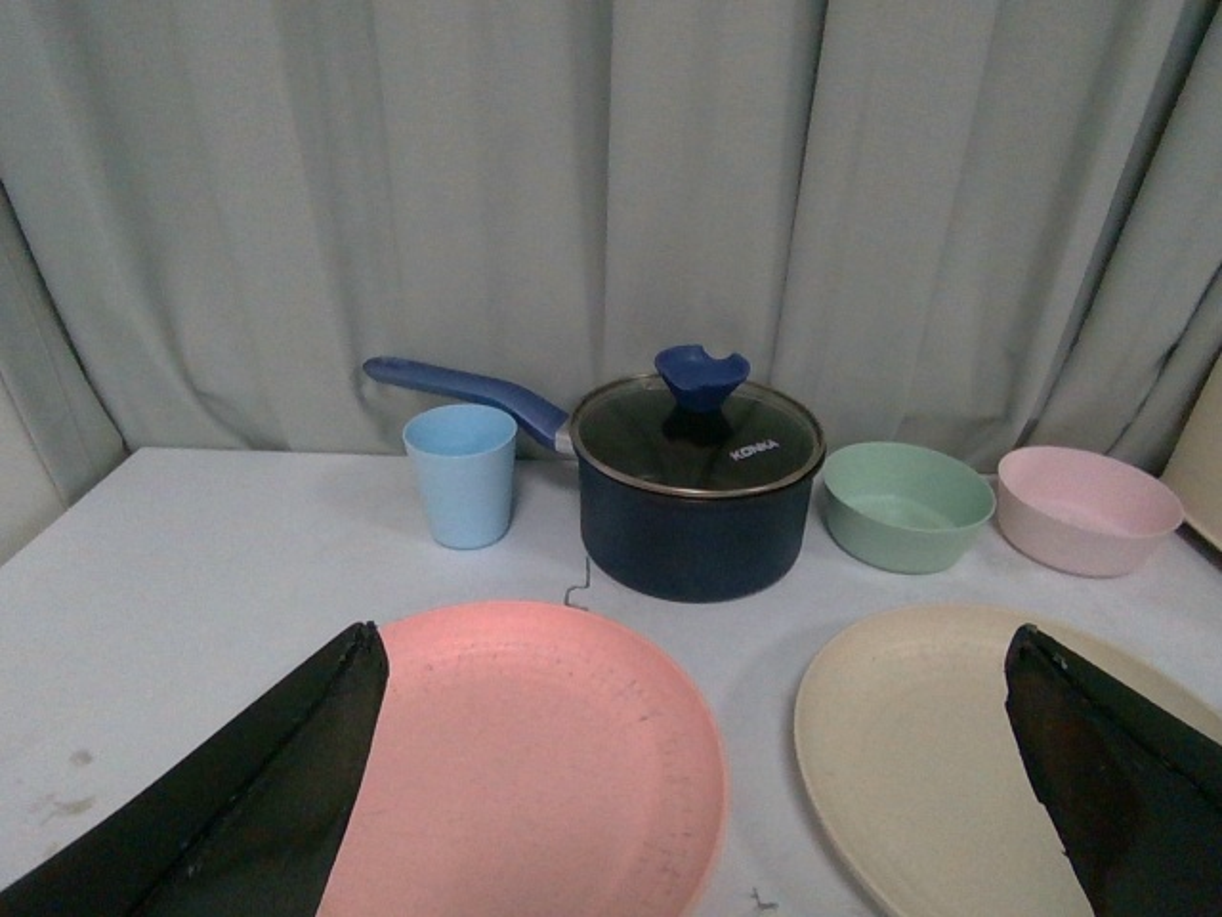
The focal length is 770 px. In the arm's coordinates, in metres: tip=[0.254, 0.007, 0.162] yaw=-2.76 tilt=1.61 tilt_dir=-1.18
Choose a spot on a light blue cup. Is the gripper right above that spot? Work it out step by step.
Light blue cup: at (464, 476)
Where the gripper would land: below the picture
Offset right in the picture ≈ -0.098 m
Offset up in the picture ≈ 0.360 m
Picture right, in the arm's axes = (cos(yaw), sin(yaw)) = (cos(-2.76), sin(-2.76)) = (-0.928, -0.372)
Picture up, in the arm's axes = (-sin(yaw), cos(yaw)) = (0.372, -0.928)
Move = offset right × picture right + offset up × picture up = -0.098 × (-0.928, -0.372) + 0.360 × (0.372, -0.928) = (0.225, -0.298) m
New position = tip + move = (0.254, 0.007) + (0.225, -0.298) = (0.479, -0.291) m
Length of the move = √(0.225² + (-0.298)²) = 0.373 m
Lined up (within 0.02 m)? 0.373 ≥ 0.02, so no
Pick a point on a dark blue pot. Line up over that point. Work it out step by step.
Dark blue pot: at (692, 514)
Where the gripper would land: below the picture
Offset right in the picture ≈ 0.046 m
Offset up in the picture ≈ 0.310 m
Picture right, in the arm's axes = (cos(yaw), sin(yaw)) = (cos(-2.76), sin(-2.76)) = (-0.928, -0.372)
Picture up, in the arm's axes = (-sin(yaw), cos(yaw)) = (0.372, -0.928)
Move = offset right × picture right + offset up × picture up = 0.046 × (-0.928, -0.372) + 0.310 × (0.372, -0.928) = (0.073, -0.305) m
New position = tip + move = (0.254, 0.007) + (0.073, -0.305) = (0.327, -0.298) m
Length of the move = √(0.073² + (-0.305)²) = 0.314 m
Already lined up (within 0.02 m)? 0.314 ≥ 0.02, so no
